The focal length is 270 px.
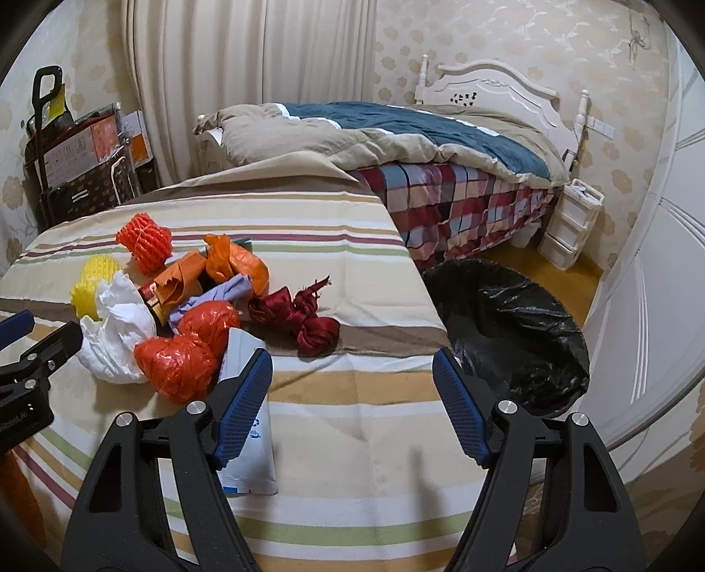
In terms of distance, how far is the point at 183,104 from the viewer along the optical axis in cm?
126.3

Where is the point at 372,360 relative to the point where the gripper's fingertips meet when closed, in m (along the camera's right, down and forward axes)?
(0.011, 0.014, 0.046)

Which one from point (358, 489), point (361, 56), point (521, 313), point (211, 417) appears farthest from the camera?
point (361, 56)

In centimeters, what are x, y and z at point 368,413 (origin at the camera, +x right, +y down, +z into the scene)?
(0.9, 7.6, 14.7)

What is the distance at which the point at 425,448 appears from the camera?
13.1 centimetres

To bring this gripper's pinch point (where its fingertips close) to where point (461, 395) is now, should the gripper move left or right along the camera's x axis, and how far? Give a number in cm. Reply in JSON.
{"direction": "right", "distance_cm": 3.6}

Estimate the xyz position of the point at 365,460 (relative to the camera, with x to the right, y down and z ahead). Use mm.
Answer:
(7, 95, 125)

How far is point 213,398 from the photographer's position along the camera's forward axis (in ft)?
0.249

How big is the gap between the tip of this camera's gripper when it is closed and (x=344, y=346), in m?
0.053

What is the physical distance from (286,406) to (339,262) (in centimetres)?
14.5

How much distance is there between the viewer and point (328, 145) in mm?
466

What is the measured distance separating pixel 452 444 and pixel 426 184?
61.5 cm

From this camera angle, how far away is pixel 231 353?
13.5 cm

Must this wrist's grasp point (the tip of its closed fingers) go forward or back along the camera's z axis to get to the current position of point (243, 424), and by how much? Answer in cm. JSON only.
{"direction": "back", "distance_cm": 5.3}

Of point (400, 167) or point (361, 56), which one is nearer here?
point (400, 167)

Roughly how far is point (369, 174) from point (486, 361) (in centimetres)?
41.8

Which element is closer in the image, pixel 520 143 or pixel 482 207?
pixel 482 207

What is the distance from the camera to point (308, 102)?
1833mm

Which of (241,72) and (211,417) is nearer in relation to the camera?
(211,417)

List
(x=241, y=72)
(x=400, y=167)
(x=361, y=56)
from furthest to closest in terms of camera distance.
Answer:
(x=361, y=56) → (x=241, y=72) → (x=400, y=167)

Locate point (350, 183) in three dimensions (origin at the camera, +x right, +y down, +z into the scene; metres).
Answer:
(-0.005, -0.153, 0.395)

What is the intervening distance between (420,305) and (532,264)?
1.611 meters

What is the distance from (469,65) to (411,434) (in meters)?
2.569

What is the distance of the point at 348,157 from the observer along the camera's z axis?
48.3 cm

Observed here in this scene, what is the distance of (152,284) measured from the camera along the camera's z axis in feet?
0.592

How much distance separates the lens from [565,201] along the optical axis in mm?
1261

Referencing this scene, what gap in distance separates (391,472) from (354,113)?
4.440 ft
